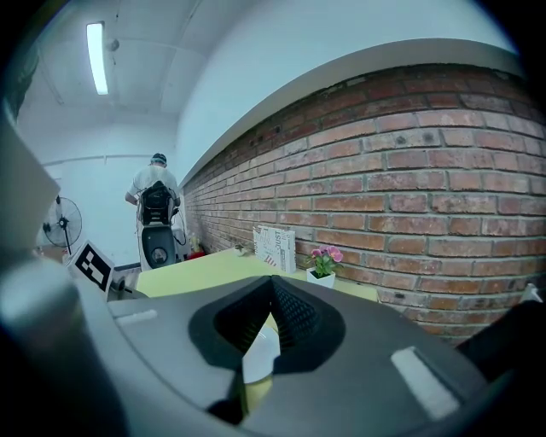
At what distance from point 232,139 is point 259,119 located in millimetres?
249

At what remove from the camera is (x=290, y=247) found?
49.0 centimetres

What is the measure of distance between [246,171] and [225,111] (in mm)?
366

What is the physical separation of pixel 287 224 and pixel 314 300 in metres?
0.493

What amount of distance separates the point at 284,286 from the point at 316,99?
1.955 ft

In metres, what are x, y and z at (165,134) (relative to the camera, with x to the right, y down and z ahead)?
(-2.251, -1.691, 1.942)

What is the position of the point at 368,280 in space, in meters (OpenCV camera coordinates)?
(0.311, 0.213, 0.342)

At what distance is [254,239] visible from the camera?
66.5 cm

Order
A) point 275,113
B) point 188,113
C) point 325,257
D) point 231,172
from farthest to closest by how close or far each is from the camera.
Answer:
point 188,113 > point 231,172 > point 275,113 > point 325,257

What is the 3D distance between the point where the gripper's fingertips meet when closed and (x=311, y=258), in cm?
30.2

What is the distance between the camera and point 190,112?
1175 millimetres

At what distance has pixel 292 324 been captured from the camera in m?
0.069

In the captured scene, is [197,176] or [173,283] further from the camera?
[197,176]

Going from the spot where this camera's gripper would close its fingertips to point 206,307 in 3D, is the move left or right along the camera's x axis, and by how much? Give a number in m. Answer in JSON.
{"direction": "left", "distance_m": 0.027}

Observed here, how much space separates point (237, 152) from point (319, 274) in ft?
2.627

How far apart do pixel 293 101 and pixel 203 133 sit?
2.515 feet

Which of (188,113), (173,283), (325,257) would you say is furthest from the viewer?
(188,113)

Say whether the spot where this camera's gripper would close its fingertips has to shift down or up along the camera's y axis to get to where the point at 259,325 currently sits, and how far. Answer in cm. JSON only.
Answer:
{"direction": "down", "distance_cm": 3.0}

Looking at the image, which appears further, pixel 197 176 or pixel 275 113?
pixel 197 176

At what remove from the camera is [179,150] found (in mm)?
1664

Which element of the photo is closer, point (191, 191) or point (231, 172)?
point (231, 172)

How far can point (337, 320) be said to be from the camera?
0.153 feet

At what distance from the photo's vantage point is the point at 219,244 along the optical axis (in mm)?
1117

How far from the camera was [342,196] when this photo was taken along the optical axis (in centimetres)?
38.7

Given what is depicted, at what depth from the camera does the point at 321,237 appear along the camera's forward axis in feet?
1.490

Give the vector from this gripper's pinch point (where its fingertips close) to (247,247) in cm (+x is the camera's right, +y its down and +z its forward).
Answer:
(-15.9, 14.5, 68.4)

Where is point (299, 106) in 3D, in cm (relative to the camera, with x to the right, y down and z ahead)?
(10.5, -45.0, 43.2)
